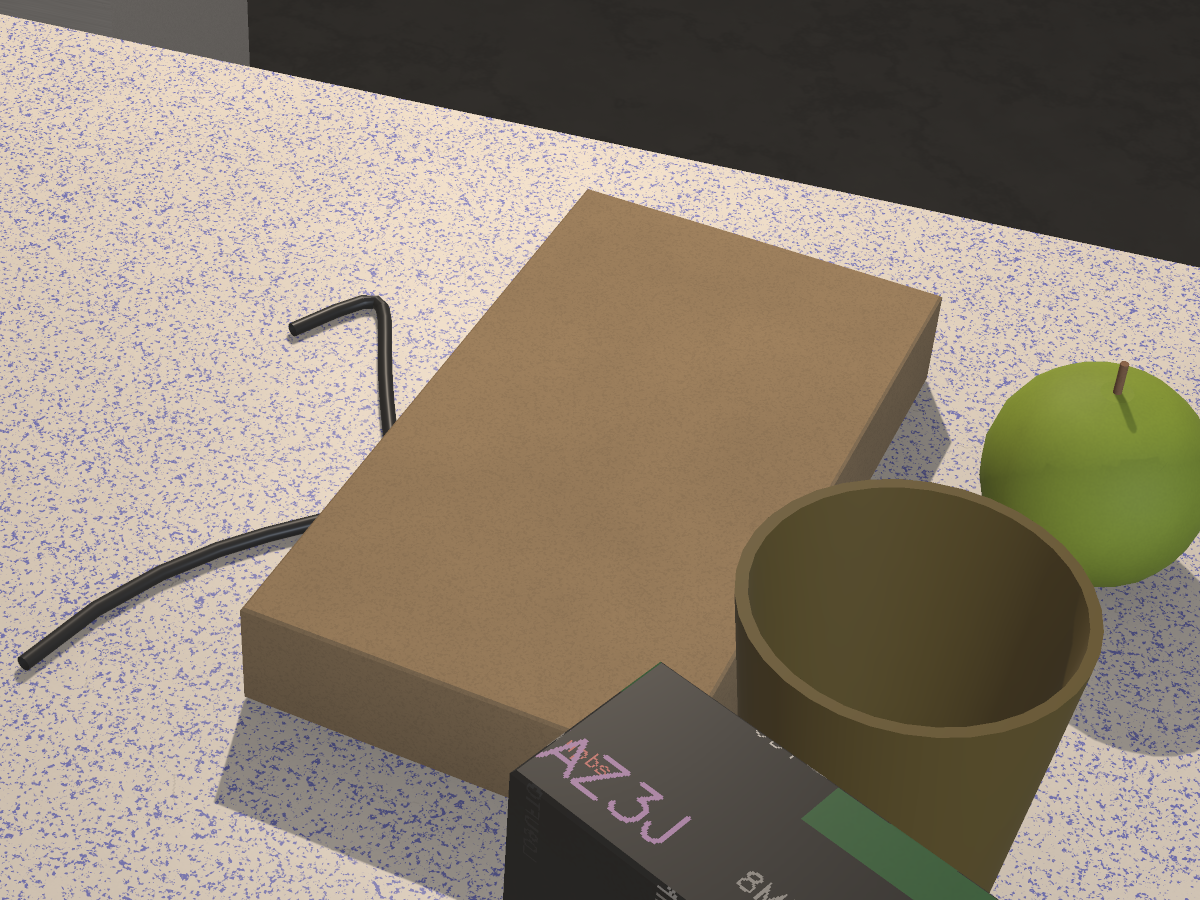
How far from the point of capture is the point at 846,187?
6.417 feet

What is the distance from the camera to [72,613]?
25.95 inches

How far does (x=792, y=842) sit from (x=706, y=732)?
2.7 centimetres

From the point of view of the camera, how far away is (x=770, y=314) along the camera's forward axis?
72.6cm

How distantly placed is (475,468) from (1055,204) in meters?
1.370

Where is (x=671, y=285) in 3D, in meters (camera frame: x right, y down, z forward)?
(0.022, -0.051, 0.735)

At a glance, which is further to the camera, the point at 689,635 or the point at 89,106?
the point at 89,106

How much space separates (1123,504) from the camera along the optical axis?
0.652 metres

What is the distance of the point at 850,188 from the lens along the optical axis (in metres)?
1.955

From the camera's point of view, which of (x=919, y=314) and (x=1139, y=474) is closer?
(x=1139, y=474)

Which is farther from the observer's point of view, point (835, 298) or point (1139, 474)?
point (835, 298)

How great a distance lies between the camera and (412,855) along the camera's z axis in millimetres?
602

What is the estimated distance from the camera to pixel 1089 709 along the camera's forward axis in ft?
2.149

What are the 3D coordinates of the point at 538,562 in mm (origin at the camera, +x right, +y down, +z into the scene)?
(-16, 30, 637)

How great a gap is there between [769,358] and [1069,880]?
0.603ft

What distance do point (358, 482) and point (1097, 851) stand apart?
0.723ft

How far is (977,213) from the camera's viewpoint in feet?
6.361

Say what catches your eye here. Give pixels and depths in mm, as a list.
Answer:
- box (582, 489): 660 mm
